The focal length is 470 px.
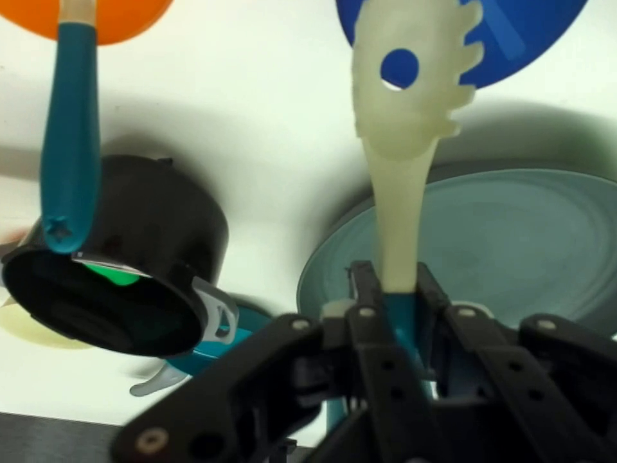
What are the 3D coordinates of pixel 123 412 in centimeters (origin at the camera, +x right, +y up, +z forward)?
(-23.6, -23.0, 59.5)

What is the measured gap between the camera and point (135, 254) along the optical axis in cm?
23.7

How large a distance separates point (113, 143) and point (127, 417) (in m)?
0.449

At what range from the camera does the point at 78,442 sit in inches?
39.22

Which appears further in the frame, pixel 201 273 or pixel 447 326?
pixel 201 273

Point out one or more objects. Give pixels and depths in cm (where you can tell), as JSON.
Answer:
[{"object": "blue bowl", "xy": [530, 39]}, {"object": "black pot", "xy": [176, 212], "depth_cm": 26.6}, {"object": "wide grey-green dish", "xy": [556, 245], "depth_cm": 34.2}, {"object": "pasta server", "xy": [398, 168], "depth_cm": 14.4}, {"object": "orange bowl", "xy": [134, 15]}]

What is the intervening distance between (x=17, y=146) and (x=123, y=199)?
3.62 inches

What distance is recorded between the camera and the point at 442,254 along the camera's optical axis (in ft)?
1.157

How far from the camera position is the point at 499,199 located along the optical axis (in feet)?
1.017

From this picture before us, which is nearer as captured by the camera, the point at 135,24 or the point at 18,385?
the point at 135,24

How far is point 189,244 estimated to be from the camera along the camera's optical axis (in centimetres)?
26.4

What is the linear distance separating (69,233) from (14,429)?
3.621 ft

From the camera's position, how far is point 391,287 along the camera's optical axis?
0.153 meters

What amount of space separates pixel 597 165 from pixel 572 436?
0.264m

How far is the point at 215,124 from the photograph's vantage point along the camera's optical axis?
0.273 metres

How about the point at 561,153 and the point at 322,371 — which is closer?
the point at 322,371

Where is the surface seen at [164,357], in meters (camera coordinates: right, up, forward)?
(-0.093, -0.081, 0.303)

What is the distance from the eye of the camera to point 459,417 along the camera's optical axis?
0.092 metres
